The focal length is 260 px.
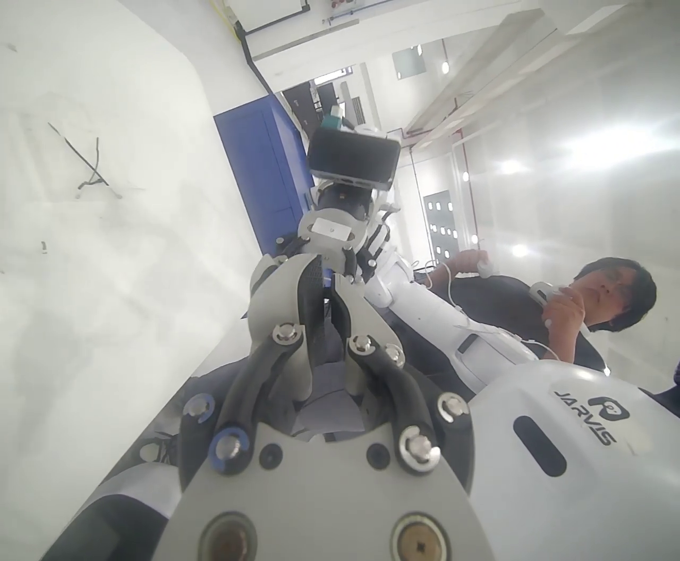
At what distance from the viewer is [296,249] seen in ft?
0.849

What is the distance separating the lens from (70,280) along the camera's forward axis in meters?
0.230

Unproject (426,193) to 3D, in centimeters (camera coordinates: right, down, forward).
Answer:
(268.1, -244.0, 706.6)

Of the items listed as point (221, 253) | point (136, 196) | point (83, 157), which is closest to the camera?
point (83, 157)

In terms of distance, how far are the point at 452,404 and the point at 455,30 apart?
18.871 ft

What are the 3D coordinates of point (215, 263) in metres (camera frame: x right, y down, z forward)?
(-0.222, -0.032, 0.490)

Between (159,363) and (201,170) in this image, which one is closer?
(159,363)

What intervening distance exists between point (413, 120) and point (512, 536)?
801.9 centimetres

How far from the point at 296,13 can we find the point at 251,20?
660 mm

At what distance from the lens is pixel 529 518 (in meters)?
0.207

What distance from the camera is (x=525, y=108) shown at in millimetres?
4289

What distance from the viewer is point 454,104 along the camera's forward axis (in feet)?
19.295

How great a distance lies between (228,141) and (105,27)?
394 millimetres

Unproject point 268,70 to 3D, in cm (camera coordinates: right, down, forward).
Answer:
(-98.2, -328.9, 385.3)

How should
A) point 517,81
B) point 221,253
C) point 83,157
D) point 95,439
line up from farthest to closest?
point 517,81 → point 221,253 → point 83,157 → point 95,439

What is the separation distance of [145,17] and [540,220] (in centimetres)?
585.8

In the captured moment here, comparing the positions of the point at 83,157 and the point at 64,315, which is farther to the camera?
the point at 83,157

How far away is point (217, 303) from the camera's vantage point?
465 mm

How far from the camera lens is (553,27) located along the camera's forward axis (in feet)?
10.600

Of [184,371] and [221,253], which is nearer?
[184,371]

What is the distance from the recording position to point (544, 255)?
4495 mm

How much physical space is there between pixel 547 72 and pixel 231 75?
4878mm

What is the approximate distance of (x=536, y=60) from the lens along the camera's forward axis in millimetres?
3586
